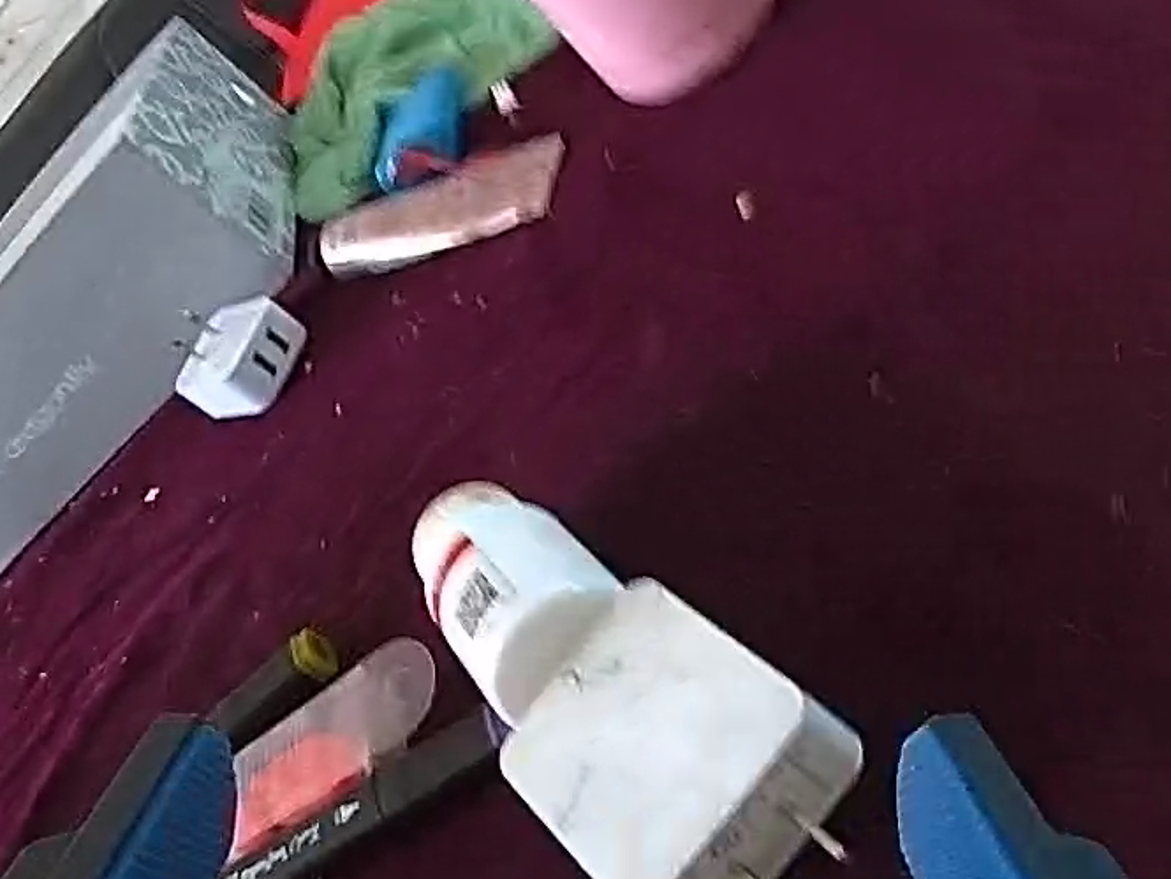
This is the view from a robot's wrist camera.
Planning a pinch grasp: is the white bottle @ (511, 589) narrower than the 53 mm finger gap?

yep

